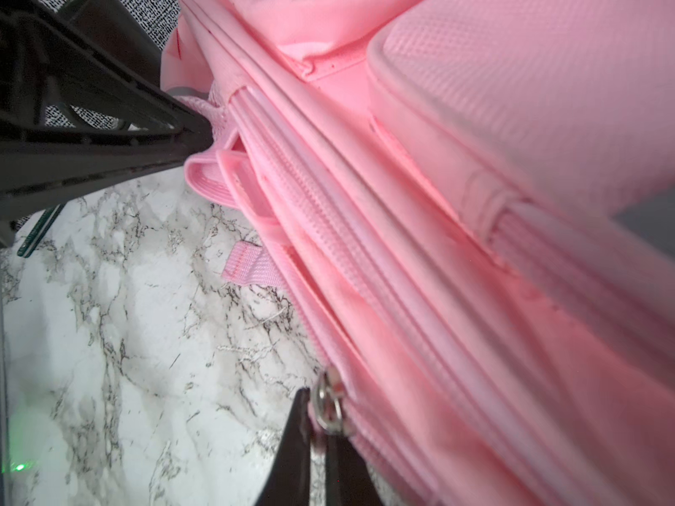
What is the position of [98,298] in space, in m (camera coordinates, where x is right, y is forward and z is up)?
(-0.195, 0.219, -0.034)

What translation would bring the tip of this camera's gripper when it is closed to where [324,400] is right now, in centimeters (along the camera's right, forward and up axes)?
(0.2, -2.2, 1.3)

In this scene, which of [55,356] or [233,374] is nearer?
[233,374]

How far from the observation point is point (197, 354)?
0.168 meters

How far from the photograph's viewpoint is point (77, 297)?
0.753ft

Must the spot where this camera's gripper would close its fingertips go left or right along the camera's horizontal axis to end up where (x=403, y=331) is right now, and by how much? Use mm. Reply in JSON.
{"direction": "right", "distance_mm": 21}

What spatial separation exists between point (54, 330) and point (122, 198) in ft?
0.397

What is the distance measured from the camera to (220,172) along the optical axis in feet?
0.365

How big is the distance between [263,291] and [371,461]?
11.9 centimetres

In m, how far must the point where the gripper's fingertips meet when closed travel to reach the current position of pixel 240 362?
0.079

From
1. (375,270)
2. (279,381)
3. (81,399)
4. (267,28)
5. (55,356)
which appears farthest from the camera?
(55,356)

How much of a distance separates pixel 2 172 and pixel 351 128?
105 mm

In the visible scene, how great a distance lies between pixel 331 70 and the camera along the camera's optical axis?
0.107 meters

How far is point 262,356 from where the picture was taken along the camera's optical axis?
15.4 cm

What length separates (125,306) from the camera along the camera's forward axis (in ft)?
0.674

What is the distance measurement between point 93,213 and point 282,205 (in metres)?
0.299

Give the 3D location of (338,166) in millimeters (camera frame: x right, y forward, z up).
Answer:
(0, 80, 23)

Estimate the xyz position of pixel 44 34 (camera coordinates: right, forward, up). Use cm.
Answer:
(-10.1, 8.9, 7.0)

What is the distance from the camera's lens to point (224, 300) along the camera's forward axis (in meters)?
0.178

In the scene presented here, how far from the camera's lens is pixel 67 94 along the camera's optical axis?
0.105 metres

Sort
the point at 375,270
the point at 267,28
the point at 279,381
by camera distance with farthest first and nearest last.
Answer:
the point at 279,381
the point at 267,28
the point at 375,270

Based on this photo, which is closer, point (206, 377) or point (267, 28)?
point (267, 28)

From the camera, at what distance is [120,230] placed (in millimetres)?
246

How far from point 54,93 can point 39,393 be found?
21.8cm

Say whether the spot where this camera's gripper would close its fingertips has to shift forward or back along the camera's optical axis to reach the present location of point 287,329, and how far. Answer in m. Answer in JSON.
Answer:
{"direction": "forward", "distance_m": 0.059}
